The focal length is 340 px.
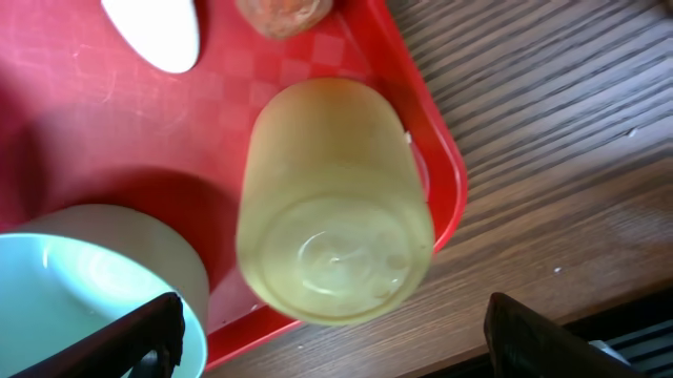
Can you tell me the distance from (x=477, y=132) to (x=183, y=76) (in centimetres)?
14.2

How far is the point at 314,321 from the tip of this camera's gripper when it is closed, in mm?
15

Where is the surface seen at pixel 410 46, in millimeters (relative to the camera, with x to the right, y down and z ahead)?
(32, -64, 151)

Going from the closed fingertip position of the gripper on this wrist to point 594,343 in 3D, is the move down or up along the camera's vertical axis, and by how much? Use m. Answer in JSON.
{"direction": "down", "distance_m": 0.065}

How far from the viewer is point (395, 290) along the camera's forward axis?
101 mm

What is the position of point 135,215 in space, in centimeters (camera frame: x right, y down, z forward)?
(-10.2, 1.3, 17.1)

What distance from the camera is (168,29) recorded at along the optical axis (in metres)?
0.135

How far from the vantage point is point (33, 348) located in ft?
0.592

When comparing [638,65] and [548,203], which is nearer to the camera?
[638,65]

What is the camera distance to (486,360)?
0.247 metres

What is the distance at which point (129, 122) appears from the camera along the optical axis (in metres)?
0.159

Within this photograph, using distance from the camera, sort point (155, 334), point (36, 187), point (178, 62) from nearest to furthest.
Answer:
point (155, 334) → point (178, 62) → point (36, 187)

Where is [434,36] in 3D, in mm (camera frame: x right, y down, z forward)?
(43, -68, 149)

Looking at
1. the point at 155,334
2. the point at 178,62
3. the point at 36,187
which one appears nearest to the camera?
the point at 155,334

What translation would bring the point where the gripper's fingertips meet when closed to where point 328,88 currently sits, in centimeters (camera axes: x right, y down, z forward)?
(-0.3, -7.5, 4.3)

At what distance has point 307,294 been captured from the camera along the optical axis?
10.0 cm

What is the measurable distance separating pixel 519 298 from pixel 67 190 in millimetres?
273

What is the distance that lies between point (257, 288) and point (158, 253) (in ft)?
0.266

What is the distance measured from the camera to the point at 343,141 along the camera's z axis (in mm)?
98

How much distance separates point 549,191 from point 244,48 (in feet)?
0.569

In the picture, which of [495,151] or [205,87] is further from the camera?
[495,151]

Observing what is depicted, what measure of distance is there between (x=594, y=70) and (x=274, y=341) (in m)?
0.241

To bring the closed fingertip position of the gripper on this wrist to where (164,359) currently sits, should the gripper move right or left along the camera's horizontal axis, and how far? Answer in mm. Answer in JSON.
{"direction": "left", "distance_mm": 42}

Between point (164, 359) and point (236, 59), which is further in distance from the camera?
point (236, 59)

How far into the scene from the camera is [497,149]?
0.175m

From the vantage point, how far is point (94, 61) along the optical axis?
0.480 feet

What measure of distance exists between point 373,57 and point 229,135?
0.076 metres
